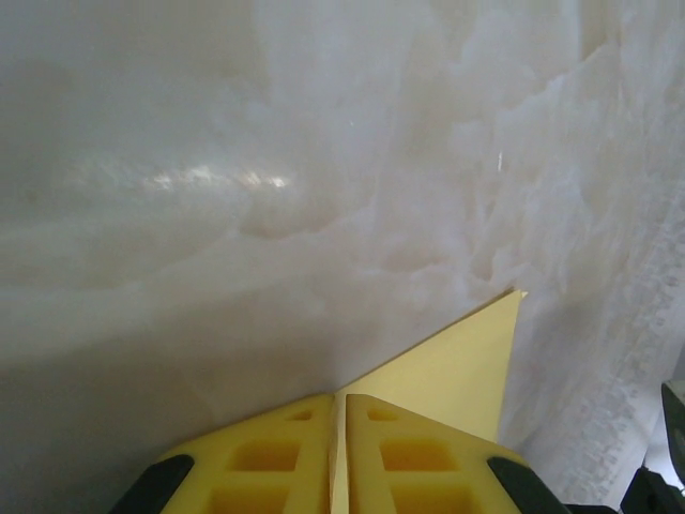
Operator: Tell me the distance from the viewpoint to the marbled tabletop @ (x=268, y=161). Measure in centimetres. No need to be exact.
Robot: From where the picture was taken, the marbled tabletop @ (x=268, y=161) is about 7cm away.
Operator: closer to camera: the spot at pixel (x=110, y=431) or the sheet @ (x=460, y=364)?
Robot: Of the spot at pixel (x=110, y=431) and the sheet @ (x=460, y=364), the one in front from the camera's view is the spot at pixel (x=110, y=431).
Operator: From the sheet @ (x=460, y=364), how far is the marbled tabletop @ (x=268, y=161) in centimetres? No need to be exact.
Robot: The real-world distance between the sheet @ (x=460, y=364) and the marbled tabletop @ (x=268, y=161) is approximately 9cm.
